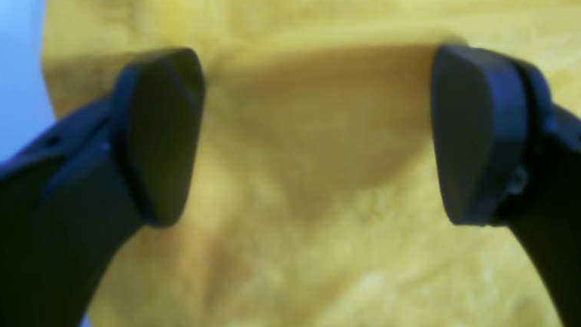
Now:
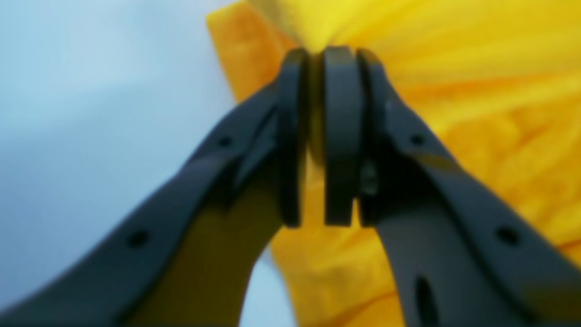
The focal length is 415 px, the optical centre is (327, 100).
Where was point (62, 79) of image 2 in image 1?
out of view
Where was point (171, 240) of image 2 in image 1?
on the gripper
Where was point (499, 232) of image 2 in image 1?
on the gripper
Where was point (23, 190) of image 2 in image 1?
out of view
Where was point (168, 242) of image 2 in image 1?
on the gripper
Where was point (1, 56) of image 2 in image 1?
out of view
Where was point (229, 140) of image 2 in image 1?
on the gripper
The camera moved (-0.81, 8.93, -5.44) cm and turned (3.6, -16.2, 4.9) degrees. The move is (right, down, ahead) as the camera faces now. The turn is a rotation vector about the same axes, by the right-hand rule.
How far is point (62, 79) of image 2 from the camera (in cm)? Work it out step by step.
In image 1: out of view, so can't triangulate
Depth by eye ≈ 23.7 cm
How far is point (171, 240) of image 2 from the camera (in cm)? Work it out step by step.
In image 1: it moves with the camera, so can't triangulate
Depth by eye ≈ 6.1 cm
